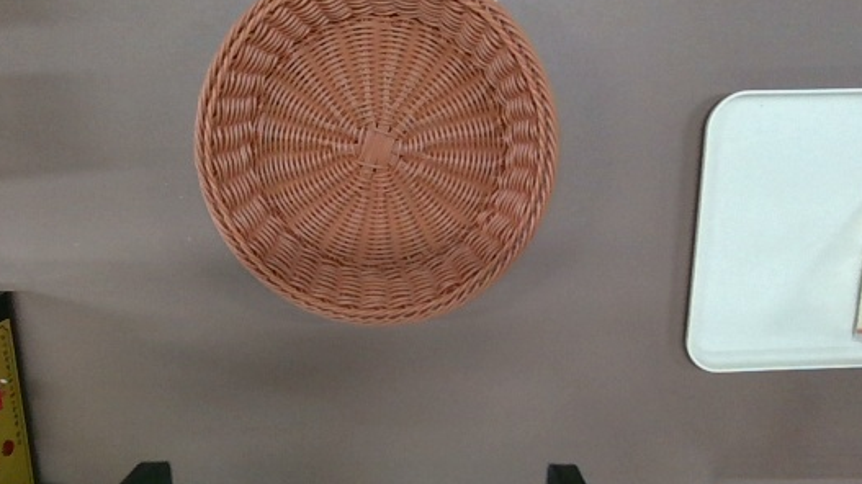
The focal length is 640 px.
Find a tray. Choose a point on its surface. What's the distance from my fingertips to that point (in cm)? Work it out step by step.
Where the fingertips would meet: pixel (364, 473), depth ≈ 16.3 cm
Tray: pixel (797, 162), depth ≈ 57.5 cm
Forward = object depth − fingertip depth = 57.5 − 16.3 = 41.2 cm
Right of the fingertips ≈ 36.4 cm
Down from the fingertips ≈ -15.1 cm
Total distance = √(forward² + right² + down²) = √(41.2² + 36.4² + (-15.1)²) = 57.0 cm
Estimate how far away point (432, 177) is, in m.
0.561
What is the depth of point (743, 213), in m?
0.586
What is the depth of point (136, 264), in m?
0.590
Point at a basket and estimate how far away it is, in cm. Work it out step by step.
Pixel: (377, 115)
Edge pixels: (197, 139), (556, 139)
Size in the image = 556 − 197 = 359 px
True size ≈ 28.8 cm
Depth = focal length × true size ÷ size in the image = 640 × 28.8 ÷ 359 = 51.3 cm
